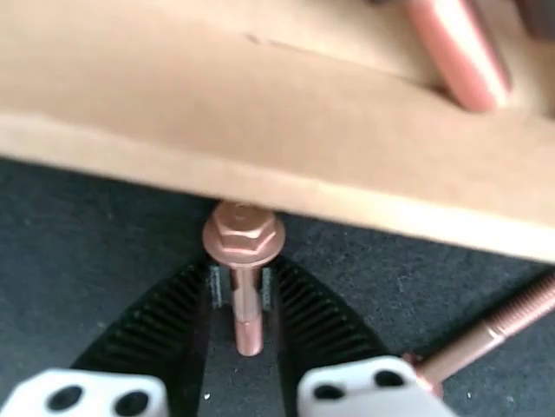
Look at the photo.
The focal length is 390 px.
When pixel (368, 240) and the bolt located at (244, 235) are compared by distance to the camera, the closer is the bolt located at (244, 235).
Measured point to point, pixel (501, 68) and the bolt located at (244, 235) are 3in apart.
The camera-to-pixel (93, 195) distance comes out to 4in.
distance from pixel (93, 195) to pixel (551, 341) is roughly 6in
